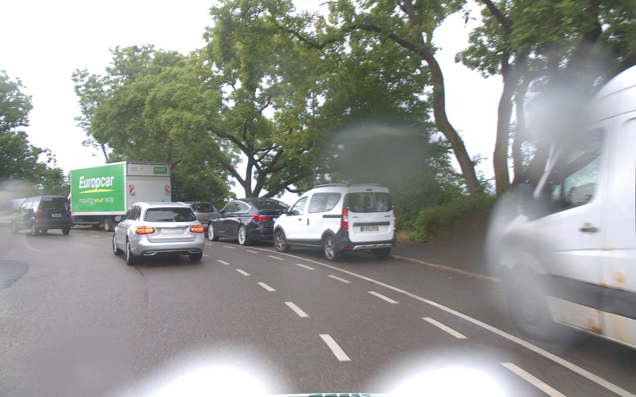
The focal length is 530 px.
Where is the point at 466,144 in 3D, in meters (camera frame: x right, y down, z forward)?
(4.20, -1.43, 15.68)

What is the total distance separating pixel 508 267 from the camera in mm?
6337

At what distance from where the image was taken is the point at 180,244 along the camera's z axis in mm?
12136

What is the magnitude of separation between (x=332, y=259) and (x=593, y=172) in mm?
8555

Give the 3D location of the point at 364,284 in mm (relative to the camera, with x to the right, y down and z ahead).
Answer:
(756, 1548, 9691)

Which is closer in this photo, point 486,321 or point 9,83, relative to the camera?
point 486,321

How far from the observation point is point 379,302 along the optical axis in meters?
7.98

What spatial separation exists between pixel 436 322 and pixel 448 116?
10.2m

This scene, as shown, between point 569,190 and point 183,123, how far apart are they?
65.7 ft

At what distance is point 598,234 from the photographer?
4724 mm

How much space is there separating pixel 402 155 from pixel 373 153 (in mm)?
3421

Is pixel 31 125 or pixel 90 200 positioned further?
pixel 31 125

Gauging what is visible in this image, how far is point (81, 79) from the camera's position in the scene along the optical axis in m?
45.2

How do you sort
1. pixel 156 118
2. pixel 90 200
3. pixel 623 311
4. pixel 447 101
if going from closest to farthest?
pixel 623 311
pixel 447 101
pixel 156 118
pixel 90 200

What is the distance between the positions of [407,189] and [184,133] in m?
9.87

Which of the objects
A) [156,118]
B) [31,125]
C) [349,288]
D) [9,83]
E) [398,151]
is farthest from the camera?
[31,125]

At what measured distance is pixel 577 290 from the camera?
198 inches

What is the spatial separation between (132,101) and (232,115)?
7.40 metres

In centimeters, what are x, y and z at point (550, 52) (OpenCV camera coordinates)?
(359, -215, 844)

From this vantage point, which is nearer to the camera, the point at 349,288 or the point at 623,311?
the point at 623,311

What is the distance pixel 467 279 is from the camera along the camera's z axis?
33.5 feet

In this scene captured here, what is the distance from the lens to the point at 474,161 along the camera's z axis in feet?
51.4

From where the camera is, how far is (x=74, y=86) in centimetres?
4545
